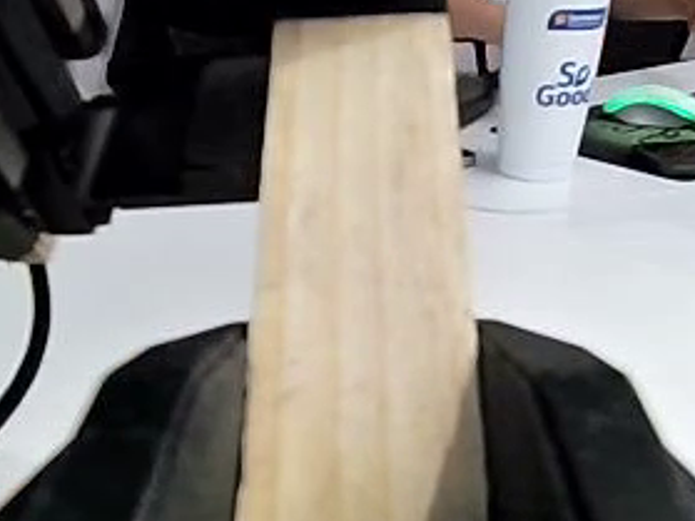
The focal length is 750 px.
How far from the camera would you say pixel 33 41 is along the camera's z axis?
147mm

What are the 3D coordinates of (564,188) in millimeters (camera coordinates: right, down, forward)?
(187, -61, 663)

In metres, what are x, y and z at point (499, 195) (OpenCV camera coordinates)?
(0.126, -0.053, 0.637)

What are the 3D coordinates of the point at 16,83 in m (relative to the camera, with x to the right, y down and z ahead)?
(-0.062, -0.033, 0.144)

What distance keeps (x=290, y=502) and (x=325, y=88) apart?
6.1 cm

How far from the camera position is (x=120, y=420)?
0.222 ft

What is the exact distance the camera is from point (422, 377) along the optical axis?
0.290 feet

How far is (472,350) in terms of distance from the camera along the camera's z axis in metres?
0.090

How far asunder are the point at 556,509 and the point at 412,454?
0.082 feet

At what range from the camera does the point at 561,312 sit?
1.426 ft

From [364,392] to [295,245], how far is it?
0.023 meters

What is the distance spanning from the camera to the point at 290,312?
0.094 meters

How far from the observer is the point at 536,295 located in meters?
0.459

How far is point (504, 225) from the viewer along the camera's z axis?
1.878 ft

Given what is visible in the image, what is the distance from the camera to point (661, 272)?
0.491m
